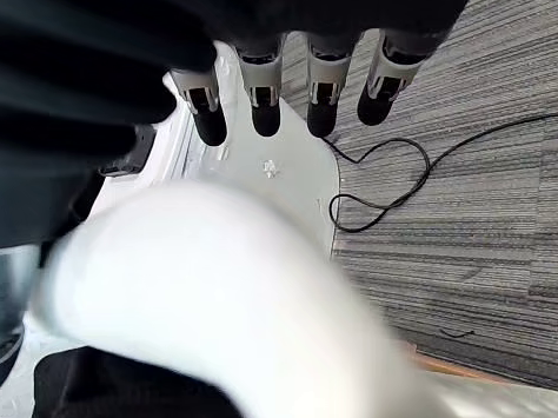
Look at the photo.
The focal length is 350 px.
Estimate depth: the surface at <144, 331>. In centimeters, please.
9
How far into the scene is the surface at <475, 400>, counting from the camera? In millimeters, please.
123
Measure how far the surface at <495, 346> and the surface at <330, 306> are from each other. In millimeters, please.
561
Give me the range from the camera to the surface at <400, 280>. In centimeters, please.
67
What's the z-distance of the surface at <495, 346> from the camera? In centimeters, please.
52
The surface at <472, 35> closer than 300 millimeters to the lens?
Nope
